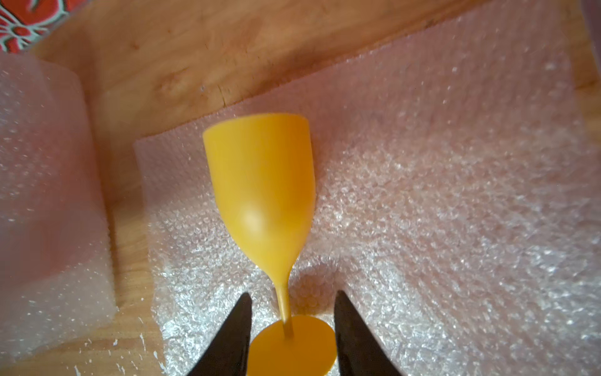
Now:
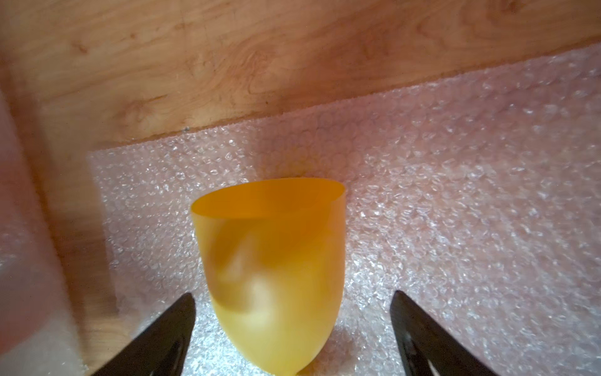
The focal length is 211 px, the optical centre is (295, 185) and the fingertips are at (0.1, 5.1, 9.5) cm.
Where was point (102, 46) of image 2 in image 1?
[148, 42]
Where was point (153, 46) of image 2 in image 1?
[182, 35]
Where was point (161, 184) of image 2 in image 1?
[186, 157]
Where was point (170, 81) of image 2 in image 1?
[192, 57]
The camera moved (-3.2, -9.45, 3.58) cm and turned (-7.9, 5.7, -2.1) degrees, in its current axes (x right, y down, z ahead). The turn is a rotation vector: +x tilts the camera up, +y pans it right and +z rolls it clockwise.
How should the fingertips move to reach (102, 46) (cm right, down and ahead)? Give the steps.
In image 1: (148, 42)
Lens distortion: small, but non-square pixels can throw off triangulation
Depth ≈ 18.3 cm
Right of the camera ≈ -16.8 cm
Down from the camera ≈ -11.3 cm
Offset = (right, down, depth) - fingertips = (-16.8, -11.3, 18.3) - (0.1, 5.1, 9.5) = (-16.9, -16.4, 8.8) cm
Would closing now pinch that exact spot? no
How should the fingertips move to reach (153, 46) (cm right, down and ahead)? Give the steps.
In image 1: (182, 35)
Lens distortion: small, but non-square pixels can throw off triangulation
Depth ≈ 17.1 cm
Right of the camera ≈ -11.5 cm
Down from the camera ≈ -10.5 cm
Offset = (right, down, depth) - fingertips = (-11.5, -10.5, 17.1) - (0.1, 5.1, 9.5) = (-11.6, -15.6, 7.6) cm
Would closing now pinch that exact spot? no
